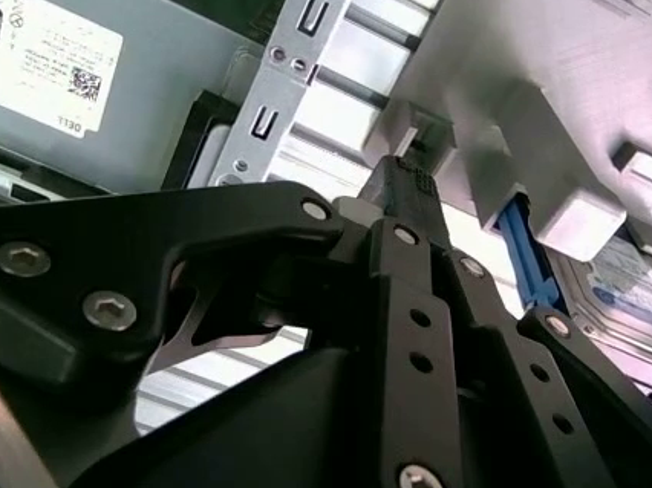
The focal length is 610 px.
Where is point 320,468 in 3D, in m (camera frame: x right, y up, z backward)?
(-0.001, -0.026, -0.071)

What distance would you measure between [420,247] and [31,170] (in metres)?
0.165

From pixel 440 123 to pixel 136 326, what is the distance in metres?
0.304

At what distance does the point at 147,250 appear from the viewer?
0.087 meters

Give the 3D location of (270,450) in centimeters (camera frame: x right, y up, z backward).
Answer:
(-0.6, -2.4, -7.0)

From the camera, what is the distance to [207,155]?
20.6 cm

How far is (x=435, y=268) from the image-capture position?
0.418ft

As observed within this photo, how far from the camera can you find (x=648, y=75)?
1.109 ft

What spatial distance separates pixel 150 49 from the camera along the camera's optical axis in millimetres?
200

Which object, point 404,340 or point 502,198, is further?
point 502,198

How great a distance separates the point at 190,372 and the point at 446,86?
309 millimetres

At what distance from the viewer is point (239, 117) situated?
19.5 cm

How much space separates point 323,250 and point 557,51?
28.0 centimetres

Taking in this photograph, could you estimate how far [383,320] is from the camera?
3.54 inches

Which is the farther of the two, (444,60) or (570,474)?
(444,60)

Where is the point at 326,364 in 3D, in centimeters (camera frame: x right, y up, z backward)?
(0.0, -1.7, -8.8)

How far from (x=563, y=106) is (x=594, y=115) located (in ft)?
0.065

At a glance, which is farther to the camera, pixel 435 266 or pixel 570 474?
pixel 435 266

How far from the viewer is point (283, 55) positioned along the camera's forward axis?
0.182m

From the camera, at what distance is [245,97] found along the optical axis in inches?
8.03

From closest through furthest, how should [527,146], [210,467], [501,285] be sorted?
[210,467] → [527,146] → [501,285]

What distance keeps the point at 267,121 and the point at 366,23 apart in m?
0.176

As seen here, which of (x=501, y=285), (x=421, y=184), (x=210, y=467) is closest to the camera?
(x=210, y=467)
